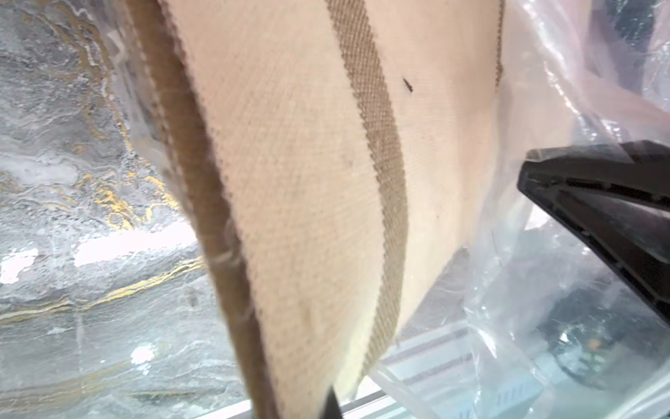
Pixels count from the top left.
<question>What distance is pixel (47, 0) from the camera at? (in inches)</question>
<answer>From where the picture was taken, pixel (47, 0) is about 6.6 inches away.</answer>
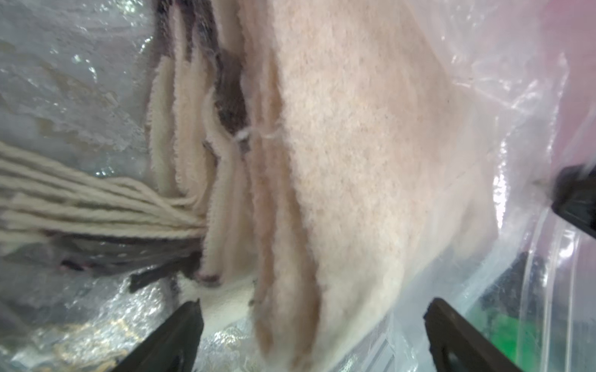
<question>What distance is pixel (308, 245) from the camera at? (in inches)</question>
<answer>From where the picture was taken, pixel (308, 245) is about 3.8 inches away.</answer>
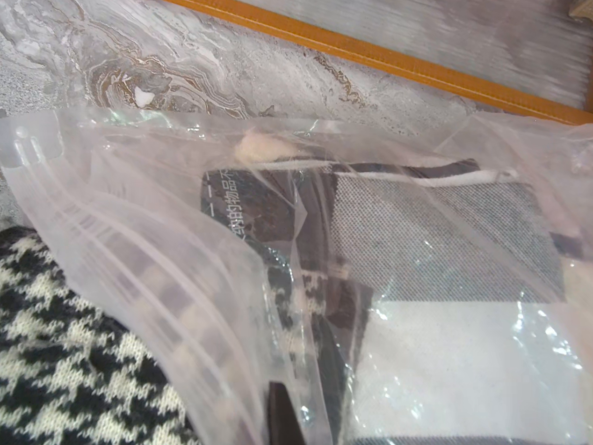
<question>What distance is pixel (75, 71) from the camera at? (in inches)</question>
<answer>From where the picture was taken, pixel (75, 71) is about 12.0 inches away.</answer>
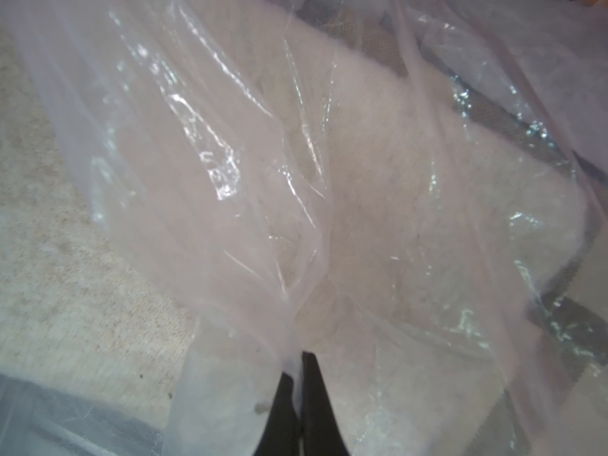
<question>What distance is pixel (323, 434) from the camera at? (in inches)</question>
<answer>From where the picture was taken, pixel (323, 434) is about 2.4 inches away.</answer>
